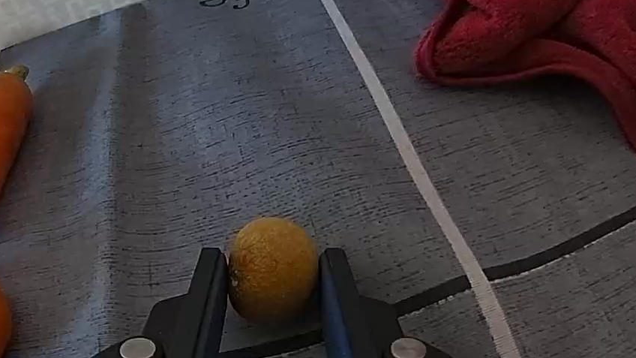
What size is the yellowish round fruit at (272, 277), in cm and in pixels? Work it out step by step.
True span ≈ 2.8 cm
Edge pixels: (272, 217), (272, 324)
Span in the image = 324 − 217 = 107 px
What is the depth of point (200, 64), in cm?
20.1
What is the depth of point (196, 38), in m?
0.216
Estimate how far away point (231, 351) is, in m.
0.117
